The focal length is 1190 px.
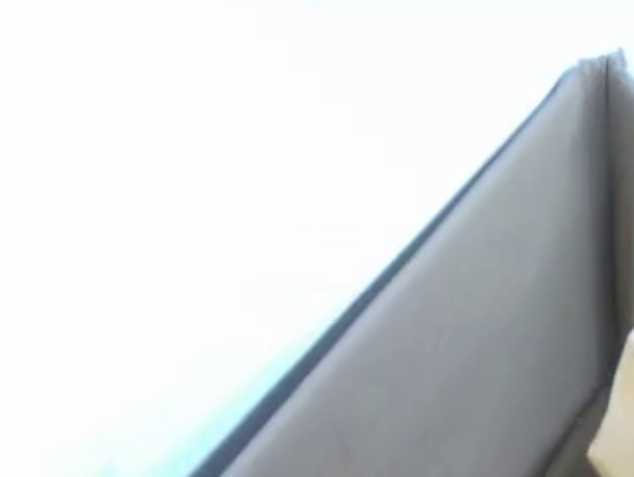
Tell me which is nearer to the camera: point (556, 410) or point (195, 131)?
point (195, 131)

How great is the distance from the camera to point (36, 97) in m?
0.281

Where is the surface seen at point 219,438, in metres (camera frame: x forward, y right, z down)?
(0.380, -0.030, 0.063)

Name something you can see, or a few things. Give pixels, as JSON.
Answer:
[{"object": "cardboard wall", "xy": [442, 416]}]

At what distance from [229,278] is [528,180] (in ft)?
0.485

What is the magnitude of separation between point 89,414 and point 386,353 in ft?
0.370

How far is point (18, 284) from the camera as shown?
0.298 m

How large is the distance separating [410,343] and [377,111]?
0.088 metres

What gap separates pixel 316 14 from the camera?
0.343 metres

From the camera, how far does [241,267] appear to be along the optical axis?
358 mm

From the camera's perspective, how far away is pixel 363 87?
37.1cm

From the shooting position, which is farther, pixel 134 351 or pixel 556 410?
pixel 556 410

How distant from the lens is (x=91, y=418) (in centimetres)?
33.5

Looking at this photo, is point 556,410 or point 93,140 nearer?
point 93,140

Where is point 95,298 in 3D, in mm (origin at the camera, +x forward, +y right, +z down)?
(318, -58, 16)

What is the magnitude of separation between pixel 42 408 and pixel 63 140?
74 millimetres

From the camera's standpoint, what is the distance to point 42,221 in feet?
0.970

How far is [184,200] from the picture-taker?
32.9 centimetres
